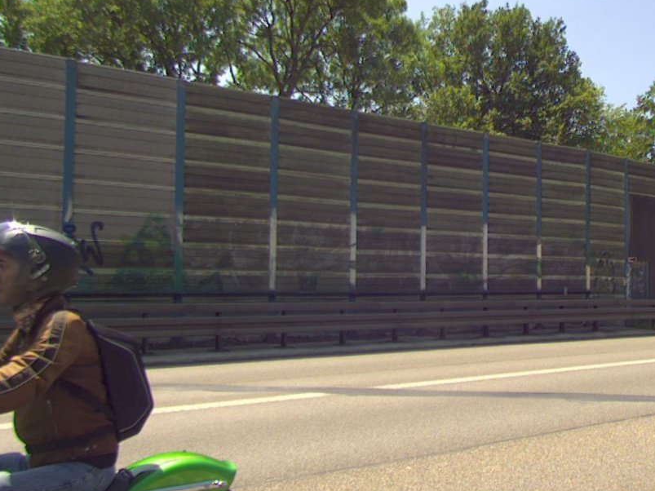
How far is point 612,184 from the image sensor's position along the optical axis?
22867 mm

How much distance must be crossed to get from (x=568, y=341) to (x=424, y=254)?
3861 millimetres

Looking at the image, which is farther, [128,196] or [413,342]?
[413,342]

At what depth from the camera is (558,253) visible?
2148cm

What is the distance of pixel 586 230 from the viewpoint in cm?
2214

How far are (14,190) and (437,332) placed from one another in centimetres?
948

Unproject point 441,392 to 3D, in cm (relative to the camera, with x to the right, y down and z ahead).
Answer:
(148, 182, 1024)

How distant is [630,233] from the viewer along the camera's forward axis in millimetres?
23289

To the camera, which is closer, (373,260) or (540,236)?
(373,260)

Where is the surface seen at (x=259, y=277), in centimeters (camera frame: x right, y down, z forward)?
(-132, 64, 1656)

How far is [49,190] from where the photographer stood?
14.5 meters

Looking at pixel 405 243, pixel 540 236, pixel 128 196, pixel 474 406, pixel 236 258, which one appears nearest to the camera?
pixel 474 406

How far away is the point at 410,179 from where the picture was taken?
1883 centimetres

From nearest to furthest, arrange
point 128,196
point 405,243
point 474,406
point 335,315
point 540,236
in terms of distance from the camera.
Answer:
point 474,406, point 128,196, point 335,315, point 405,243, point 540,236

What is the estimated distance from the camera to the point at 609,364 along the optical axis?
13.2 meters

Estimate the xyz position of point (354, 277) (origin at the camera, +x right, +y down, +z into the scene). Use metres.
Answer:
(0.62, 0.68, 17.83)

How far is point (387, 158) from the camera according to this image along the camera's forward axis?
60.8 feet

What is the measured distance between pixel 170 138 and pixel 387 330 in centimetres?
619

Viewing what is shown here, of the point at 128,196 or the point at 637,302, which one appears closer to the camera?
the point at 128,196

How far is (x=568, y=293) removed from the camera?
21367 millimetres

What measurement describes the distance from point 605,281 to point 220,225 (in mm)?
11956

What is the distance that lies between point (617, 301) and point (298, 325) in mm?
9929

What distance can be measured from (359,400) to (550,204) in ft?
43.9
